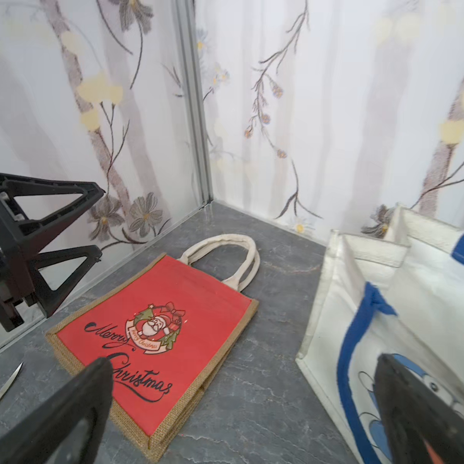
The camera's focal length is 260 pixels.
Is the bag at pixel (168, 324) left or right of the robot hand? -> left
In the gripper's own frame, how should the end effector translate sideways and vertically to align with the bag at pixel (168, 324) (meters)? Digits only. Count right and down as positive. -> -0.125, 0.257
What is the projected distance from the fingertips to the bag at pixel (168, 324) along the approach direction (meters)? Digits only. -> 0.269
